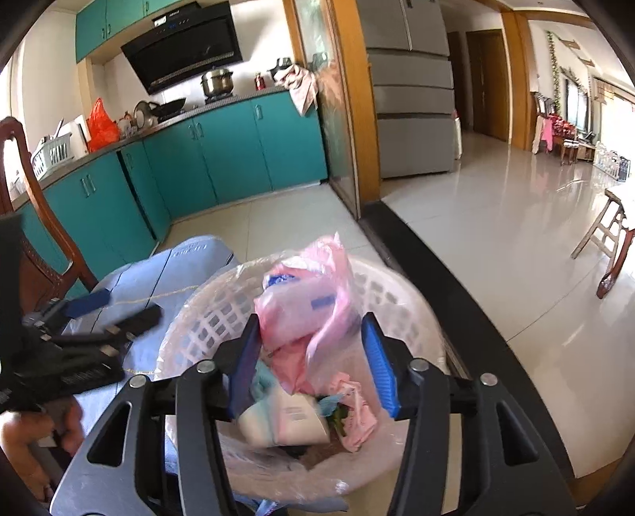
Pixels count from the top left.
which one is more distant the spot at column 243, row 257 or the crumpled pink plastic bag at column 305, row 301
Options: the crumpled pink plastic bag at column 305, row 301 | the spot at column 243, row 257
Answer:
the spot at column 243, row 257
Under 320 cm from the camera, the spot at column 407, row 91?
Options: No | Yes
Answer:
Yes
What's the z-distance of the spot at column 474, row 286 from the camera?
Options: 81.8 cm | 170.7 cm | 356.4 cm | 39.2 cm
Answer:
81.8 cm
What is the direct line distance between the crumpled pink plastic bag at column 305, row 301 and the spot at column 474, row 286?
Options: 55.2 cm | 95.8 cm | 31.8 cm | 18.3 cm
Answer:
95.8 cm
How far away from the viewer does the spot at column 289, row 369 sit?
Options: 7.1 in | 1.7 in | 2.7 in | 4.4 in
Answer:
4.4 in
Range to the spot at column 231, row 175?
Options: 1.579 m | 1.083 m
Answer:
1.579 m
